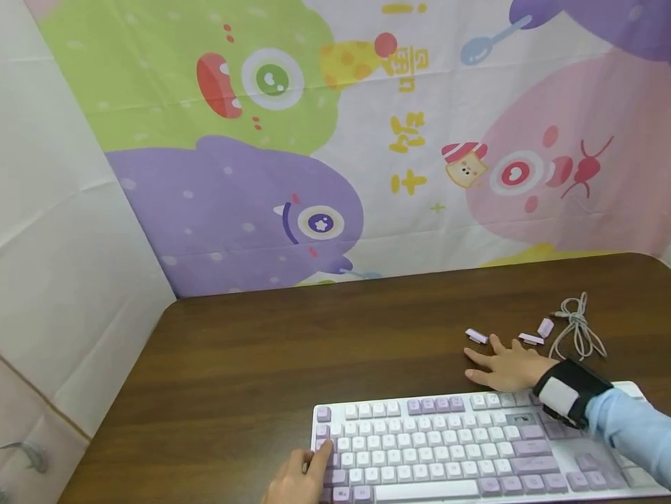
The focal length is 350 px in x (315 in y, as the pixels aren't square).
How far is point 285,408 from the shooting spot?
1.696ft

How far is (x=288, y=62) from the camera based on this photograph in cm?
46.3

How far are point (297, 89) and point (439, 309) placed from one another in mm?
451

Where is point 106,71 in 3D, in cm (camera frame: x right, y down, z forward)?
(-29.6, -25.9, 47.7)

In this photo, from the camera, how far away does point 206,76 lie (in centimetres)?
47.6

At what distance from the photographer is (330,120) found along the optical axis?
51.0cm

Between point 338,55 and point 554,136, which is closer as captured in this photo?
point 338,55

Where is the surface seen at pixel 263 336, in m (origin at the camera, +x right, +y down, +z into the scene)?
(-0.129, 0.168, 0.643)

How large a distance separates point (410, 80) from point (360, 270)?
1.269 ft

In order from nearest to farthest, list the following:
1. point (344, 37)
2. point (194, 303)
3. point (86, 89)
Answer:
point (344, 37) < point (86, 89) < point (194, 303)

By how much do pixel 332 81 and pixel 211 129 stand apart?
0.19m

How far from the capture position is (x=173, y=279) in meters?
0.73

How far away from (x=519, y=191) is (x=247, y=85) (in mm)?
471

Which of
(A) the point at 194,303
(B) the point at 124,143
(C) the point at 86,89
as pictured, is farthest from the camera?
(A) the point at 194,303

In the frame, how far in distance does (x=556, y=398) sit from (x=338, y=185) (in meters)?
0.43

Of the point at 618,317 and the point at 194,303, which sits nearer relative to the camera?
the point at 618,317

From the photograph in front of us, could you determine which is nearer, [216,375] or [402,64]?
[402,64]

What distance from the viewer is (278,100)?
491 mm

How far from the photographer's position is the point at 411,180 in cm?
57.8

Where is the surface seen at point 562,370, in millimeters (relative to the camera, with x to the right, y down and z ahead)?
(248, 143, 368)

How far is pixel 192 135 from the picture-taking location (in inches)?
20.80

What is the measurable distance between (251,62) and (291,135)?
0.364 feet

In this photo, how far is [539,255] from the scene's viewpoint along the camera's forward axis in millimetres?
692
